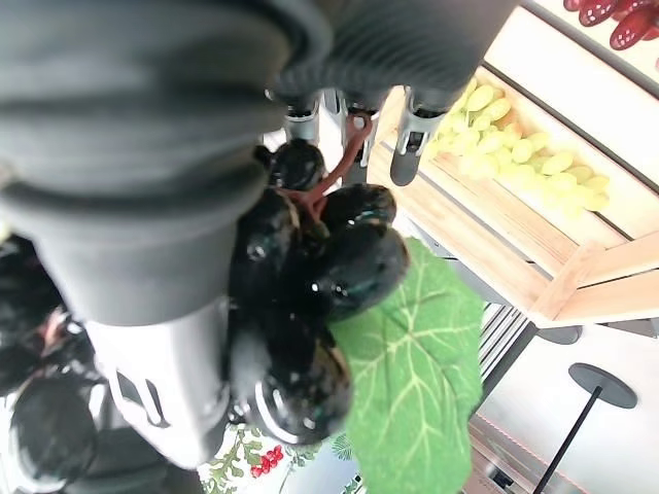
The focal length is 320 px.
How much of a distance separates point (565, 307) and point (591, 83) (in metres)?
0.232

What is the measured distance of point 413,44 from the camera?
0.236ft

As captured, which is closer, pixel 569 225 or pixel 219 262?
pixel 219 262

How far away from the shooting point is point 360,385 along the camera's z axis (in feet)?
0.356

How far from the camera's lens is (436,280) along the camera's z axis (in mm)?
119

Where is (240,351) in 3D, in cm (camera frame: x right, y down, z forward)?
(-1.9, 2.2, 8.3)

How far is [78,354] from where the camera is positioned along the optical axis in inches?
5.07

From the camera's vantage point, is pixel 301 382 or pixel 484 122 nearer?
pixel 301 382

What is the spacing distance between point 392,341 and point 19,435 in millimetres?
147

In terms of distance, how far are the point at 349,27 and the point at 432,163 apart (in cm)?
42.2

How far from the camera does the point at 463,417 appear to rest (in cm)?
11.6

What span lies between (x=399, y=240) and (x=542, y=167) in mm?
319

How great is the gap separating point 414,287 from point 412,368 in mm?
28

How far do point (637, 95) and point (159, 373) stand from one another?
36.3cm

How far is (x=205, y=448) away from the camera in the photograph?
9.2cm

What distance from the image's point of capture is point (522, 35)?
275mm

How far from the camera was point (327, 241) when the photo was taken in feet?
0.305

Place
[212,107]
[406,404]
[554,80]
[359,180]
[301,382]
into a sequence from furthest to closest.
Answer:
[554,80]
[359,180]
[406,404]
[301,382]
[212,107]

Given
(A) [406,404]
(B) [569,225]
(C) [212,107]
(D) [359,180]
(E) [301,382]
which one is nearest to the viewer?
(C) [212,107]

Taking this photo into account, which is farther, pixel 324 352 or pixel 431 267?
pixel 431 267

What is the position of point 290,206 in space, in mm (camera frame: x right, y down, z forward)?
(-6, -16, 90)

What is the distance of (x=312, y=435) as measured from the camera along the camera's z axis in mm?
83

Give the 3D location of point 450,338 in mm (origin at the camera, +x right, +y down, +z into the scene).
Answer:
(48, 26, 116)
